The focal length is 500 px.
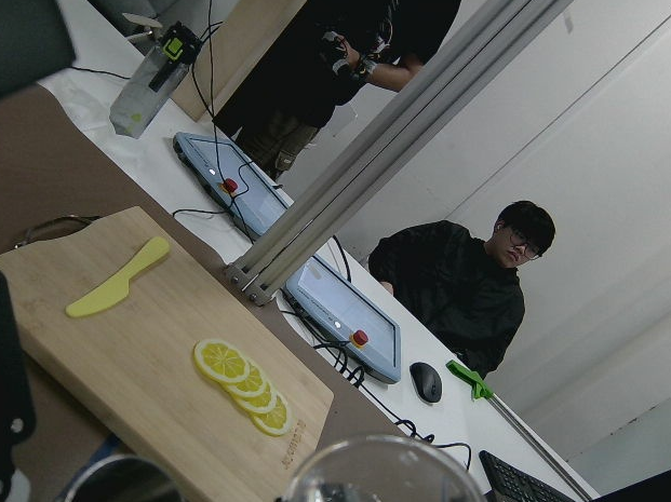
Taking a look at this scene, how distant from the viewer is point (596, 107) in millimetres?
2293

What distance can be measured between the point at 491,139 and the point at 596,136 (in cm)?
47.5

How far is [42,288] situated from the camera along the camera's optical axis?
1.344 feet

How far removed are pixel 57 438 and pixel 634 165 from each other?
2.62m

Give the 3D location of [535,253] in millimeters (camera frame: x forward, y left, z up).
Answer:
(1795, -716, -8)

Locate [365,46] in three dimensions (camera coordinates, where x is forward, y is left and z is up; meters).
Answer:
(1.360, -0.082, 0.555)

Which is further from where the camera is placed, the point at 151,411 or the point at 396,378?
the point at 396,378

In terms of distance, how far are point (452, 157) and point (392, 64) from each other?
36.35 inches

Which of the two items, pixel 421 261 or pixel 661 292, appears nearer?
pixel 421 261

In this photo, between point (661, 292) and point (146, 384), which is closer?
point (146, 384)

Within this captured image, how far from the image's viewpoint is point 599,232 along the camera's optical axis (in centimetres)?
247.4

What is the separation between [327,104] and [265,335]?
1.16 m

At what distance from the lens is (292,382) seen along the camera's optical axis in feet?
1.87

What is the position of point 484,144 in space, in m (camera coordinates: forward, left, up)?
(2.430, -0.723, 0.519)

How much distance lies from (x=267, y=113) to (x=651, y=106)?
1794 millimetres

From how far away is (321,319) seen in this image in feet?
3.07

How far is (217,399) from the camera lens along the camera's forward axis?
46.6 centimetres

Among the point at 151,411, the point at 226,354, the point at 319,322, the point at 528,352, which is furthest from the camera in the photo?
the point at 528,352

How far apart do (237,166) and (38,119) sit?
576mm

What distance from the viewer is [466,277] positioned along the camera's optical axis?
5.882ft

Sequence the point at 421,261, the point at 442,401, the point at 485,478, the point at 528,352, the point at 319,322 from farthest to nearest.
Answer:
1. the point at 528,352
2. the point at 421,261
3. the point at 442,401
4. the point at 485,478
5. the point at 319,322

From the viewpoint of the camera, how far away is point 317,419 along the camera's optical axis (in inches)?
21.90

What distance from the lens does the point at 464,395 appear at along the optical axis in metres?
1.26
